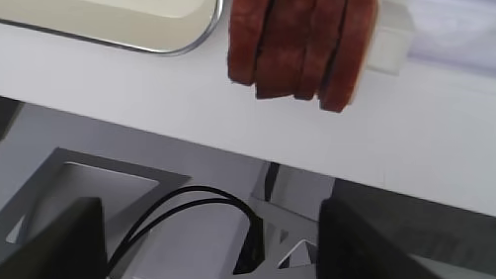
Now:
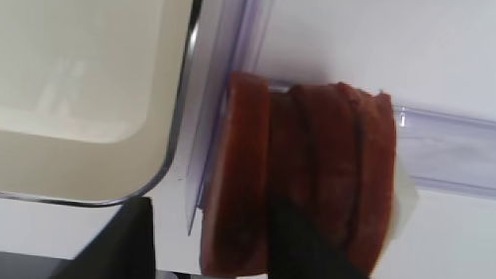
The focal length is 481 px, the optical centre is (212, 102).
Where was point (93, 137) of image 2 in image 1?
[164, 9]
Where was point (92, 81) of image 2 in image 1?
out of view
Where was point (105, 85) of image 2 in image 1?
out of view
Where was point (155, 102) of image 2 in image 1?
out of view
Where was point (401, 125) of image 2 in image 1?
[427, 4]
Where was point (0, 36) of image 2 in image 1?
out of view
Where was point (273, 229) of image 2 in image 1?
on the gripper
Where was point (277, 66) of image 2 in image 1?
out of view
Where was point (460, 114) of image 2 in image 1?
out of view
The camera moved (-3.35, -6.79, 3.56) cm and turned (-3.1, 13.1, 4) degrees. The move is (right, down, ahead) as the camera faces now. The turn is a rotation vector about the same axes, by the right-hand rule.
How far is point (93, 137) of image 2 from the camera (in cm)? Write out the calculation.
Match in image 1: (164, 9)
Lens distortion: small
Corrected for the turn = (164, 9) rotated by (3.1, -13.1, -4) degrees = (39, -16)
Parallax in y = -16 − 137 = -153 px
Pixels from centre = -16 − 102 = -118 px
Depth = (focal length × move down − pixels from centre × move ahead) ÷ parallax = (481 × (-6.79) − (-118) × 3.56) ÷ (-153) = (-3265.99 − (-420.08)) ÷ (-153) = -2845.91 ÷ (-153) = 18.6 cm
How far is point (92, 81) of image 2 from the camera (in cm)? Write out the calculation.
Match in image 1: out of view, so can't triangulate
Depth by eye ≈ 17.4 cm
